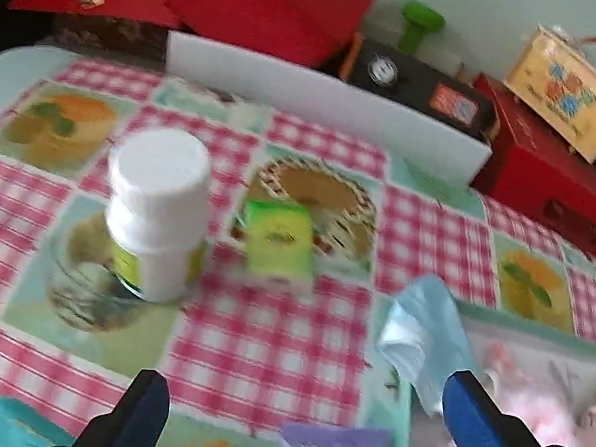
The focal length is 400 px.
[request] A person facing the same way as the camera: which side of the teal pouch seen at (2, 445) is the blue face mask seen at (424, 336) on for them, left or right?
[reply] right
[request] Turn this photo 90° to the right: does the small green pack seen at (279, 236) end up below or above the white bottle seen at (160, 212)?
[reply] below
[request] Seen from the camera, is the motion left or right when the hand shifts sideways from where the small green pack seen at (279, 236) is to where the blue face mask seen at (424, 336) is?
[reply] right
[request] Suppose a radar at the camera lens pinged once. Would the echo off the teal pouch seen at (2, 445) arrive after the echo off the small green pack seen at (279, 236)?
[reply] no
[request] To list the white bottle seen at (160, 212) after the teal pouch seen at (2, 445) when naming things across the image from one edge to the other, which edge, right or left, do you begin at?
[reply] left
[request] If I tell someone to run a cable straight from the camera to one object, which needs less cable, the white bottle seen at (160, 212) or the small green pack seen at (279, 236)?
[reply] the white bottle
